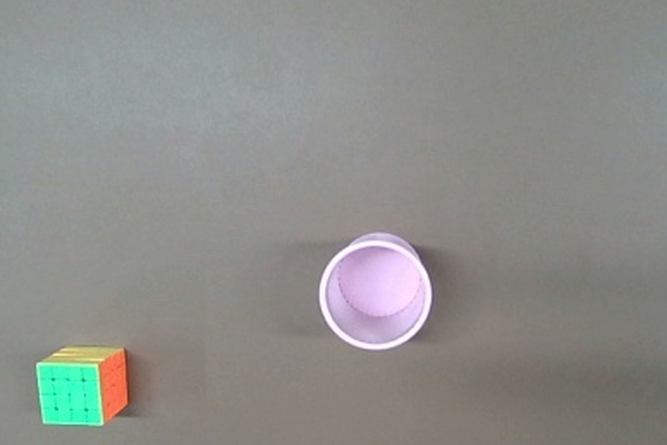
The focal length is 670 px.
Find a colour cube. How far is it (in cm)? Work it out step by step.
Location: (81, 380)
Edges: (82, 347), (82, 423)
Apparent span = 423 - 347 = 76 px
Real span ≈ 7.2 cm
Depth = focal length * real span / apparent span = 670 * 7.2 / 76 = 63.5 cm
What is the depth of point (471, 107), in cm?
59.4
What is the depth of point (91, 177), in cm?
63.0
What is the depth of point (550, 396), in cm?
64.6
